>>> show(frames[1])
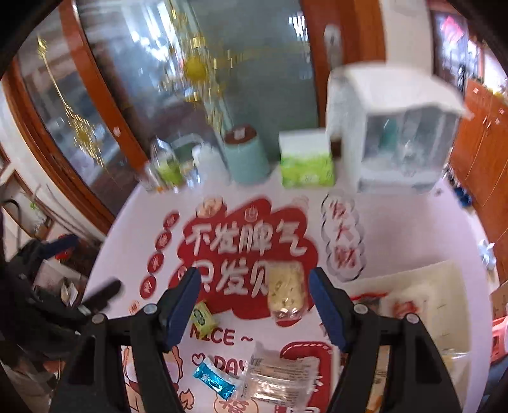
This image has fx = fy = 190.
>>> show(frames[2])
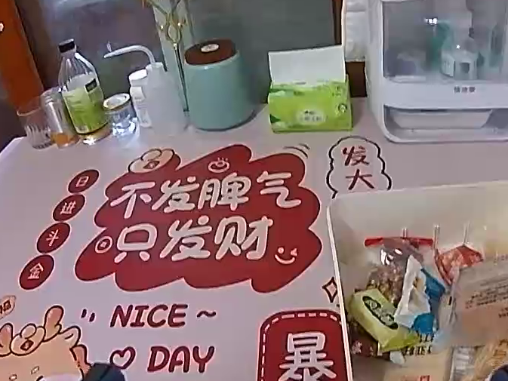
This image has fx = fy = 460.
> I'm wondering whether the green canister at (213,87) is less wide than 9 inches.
yes
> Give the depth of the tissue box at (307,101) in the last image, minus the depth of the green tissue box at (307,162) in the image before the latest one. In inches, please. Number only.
10.3
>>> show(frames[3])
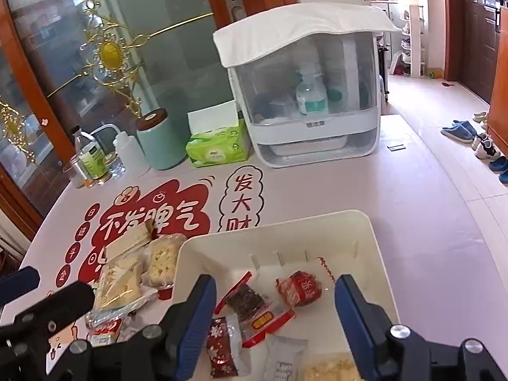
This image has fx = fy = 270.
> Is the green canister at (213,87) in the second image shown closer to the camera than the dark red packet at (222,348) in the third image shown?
no
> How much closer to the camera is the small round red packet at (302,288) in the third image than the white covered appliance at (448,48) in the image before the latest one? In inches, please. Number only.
10.6
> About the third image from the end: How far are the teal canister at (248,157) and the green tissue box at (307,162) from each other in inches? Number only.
5.6
